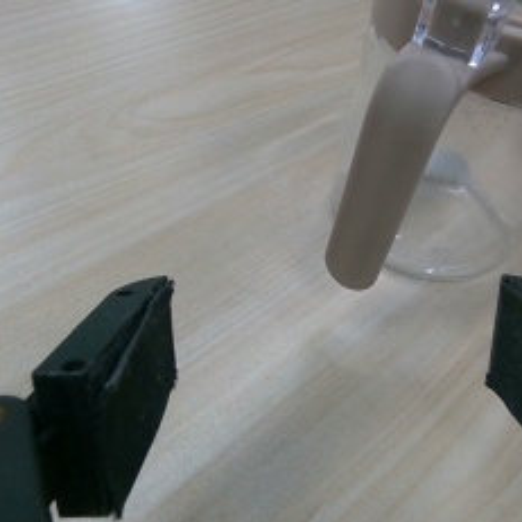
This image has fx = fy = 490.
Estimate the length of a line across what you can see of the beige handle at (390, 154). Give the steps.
Physical size: about 6.4 cm
Edge pixels: (328, 266), (445, 57)
Apparent size = sqrt((445 - 328)^2 + (266 - 57)^2) = 240 px
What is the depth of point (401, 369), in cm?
16.0
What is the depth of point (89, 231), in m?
0.180
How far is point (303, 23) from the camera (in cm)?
30.9
